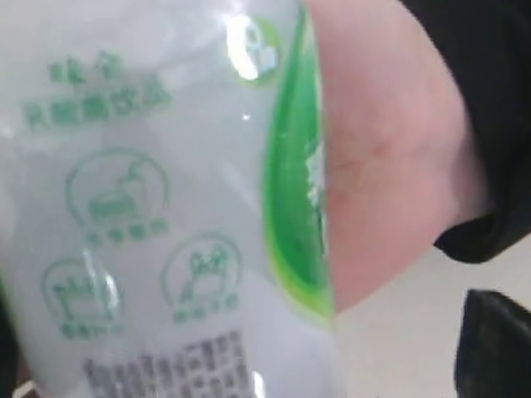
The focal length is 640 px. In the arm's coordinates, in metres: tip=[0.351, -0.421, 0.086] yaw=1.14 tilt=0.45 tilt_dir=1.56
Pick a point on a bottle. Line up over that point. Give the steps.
Bottle: pixel (151, 206)
Going straight down, the gripper lands at: (120, 209)
Gap right in the picture ≈ -0.024 m (measured in the arm's xy plane; from this camera angle, the point appears right of the landing spot)
Gap up in the picture ≈ 0.032 m
Picture right, in the arm's axes = (cos(yaw), sin(yaw)) = (cos(1.14), sin(1.14)) = (0.418, 0.909)
Picture up, in the arm's axes = (-sin(yaw), cos(yaw)) = (-0.909, 0.418)
Move = gap right * picture right + gap up * picture up = -0.024 * (0.418, 0.909) + 0.032 * (-0.909, 0.418) = (-0.039, -0.008) m
Target = tip + move = (0.351, -0.421) + (-0.039, -0.008) = (0.312, -0.429) m
Length of the move = sqrt((-0.039)^2 + (-0.008)^2) = 0.040 m
Lined up to begin with (within 0.02 m)? 0.040 >= 0.02, so no
